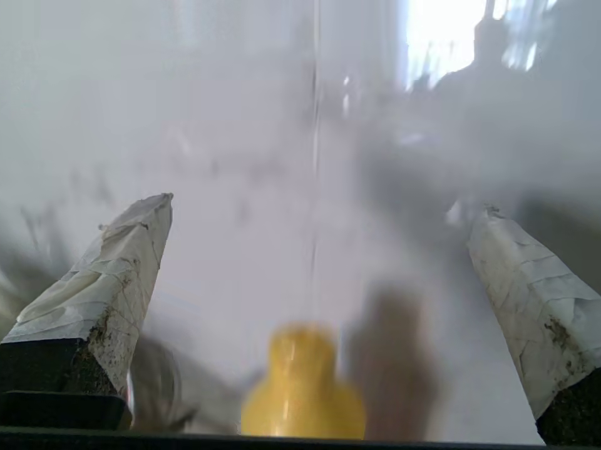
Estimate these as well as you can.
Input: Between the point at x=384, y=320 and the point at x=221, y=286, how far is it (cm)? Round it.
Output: 12 cm
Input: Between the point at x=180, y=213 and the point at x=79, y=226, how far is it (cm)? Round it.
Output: 14 cm
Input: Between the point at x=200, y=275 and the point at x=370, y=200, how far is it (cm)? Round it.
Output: 15 cm
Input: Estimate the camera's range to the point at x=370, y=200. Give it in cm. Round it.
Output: 21 cm
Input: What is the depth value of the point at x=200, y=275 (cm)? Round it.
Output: 30 cm
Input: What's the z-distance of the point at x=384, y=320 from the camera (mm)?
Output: 231 mm
